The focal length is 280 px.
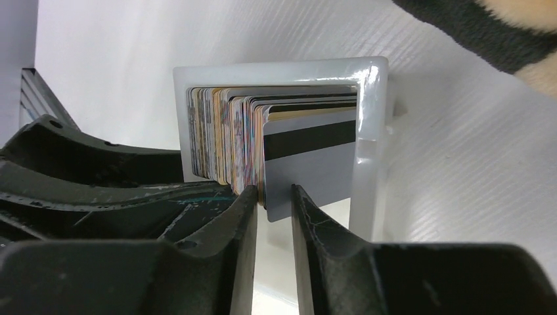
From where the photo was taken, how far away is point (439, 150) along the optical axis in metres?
0.169

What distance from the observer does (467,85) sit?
155 mm

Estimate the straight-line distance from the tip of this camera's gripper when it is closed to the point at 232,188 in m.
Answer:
0.030

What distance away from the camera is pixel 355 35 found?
0.590 ft

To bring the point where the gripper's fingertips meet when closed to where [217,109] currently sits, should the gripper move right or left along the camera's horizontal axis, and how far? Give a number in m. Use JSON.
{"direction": "left", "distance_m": 0.031}

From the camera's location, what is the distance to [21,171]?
4.94 inches

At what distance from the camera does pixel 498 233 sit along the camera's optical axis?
0.534 ft

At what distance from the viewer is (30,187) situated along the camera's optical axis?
12.2cm

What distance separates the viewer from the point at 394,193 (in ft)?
0.622

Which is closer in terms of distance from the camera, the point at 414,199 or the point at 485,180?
the point at 485,180

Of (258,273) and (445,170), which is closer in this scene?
(445,170)

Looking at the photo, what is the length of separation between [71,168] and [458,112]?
0.235 meters

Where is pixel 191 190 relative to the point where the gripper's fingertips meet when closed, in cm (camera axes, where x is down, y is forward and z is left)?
(0.2, 1.2, 4.7)

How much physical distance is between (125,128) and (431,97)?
0.333m

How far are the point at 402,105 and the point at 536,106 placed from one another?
63mm

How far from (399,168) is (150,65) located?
26.1cm

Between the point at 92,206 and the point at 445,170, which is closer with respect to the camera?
the point at 92,206

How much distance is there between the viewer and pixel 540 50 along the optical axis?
0.091 metres

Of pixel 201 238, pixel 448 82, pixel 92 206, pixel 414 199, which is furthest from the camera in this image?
pixel 414 199

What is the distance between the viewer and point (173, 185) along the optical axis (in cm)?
16.3

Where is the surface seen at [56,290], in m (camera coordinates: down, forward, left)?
(0.014, 0.031, 0.024)

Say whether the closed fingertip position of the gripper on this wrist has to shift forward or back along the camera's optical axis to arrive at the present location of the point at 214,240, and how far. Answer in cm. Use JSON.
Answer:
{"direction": "back", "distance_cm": 7.2}

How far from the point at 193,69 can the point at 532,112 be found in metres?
0.180

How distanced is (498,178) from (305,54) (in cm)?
14.1

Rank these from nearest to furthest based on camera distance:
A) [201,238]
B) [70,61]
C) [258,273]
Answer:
[201,238] < [258,273] < [70,61]

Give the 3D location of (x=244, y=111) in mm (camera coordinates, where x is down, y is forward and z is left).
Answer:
(-23, 143, 17)

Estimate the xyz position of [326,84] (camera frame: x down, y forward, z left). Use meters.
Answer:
(-0.034, 0.131, -0.023)
